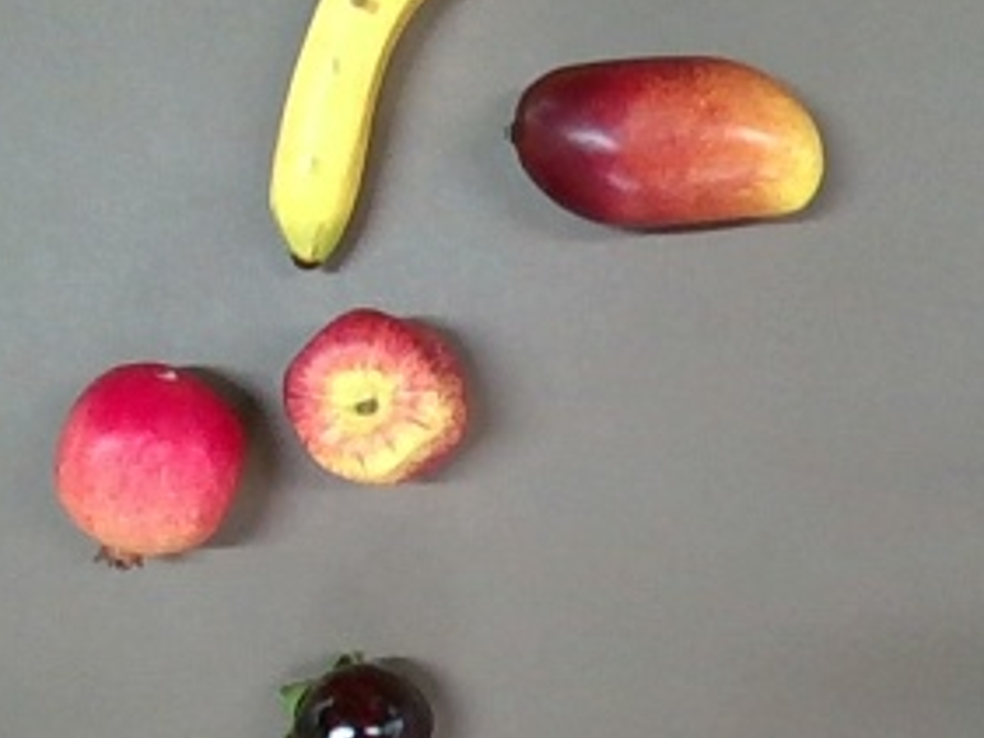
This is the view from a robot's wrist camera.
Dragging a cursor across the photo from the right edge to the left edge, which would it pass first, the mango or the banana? the mango
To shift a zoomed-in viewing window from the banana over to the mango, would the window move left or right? right
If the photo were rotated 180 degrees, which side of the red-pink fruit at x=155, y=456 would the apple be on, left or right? left
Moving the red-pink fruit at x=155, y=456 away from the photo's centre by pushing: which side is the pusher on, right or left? right
